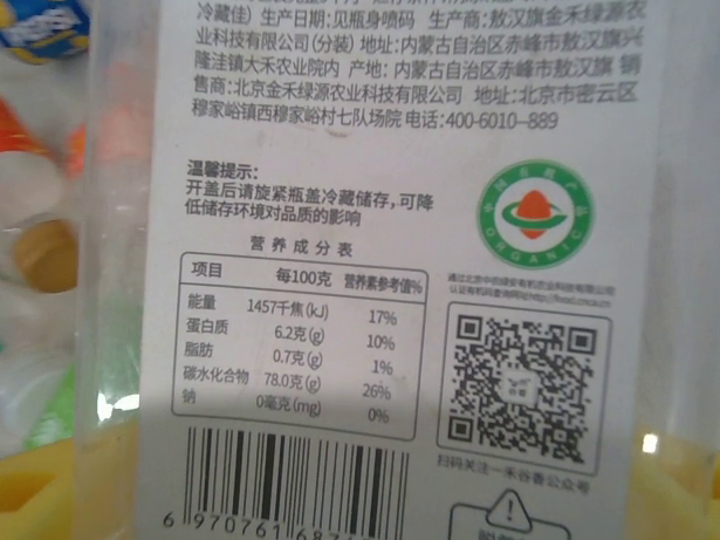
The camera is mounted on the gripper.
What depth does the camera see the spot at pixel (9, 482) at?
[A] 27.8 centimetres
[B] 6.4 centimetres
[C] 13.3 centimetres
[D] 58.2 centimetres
B
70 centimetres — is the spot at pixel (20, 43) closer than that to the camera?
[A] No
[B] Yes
B
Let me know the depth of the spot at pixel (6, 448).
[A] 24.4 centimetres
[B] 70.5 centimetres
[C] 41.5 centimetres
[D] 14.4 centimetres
A
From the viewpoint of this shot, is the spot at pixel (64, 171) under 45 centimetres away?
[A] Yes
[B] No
A
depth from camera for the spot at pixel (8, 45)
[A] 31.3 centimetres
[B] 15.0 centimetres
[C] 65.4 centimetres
A
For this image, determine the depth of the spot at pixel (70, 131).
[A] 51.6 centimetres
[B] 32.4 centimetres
B
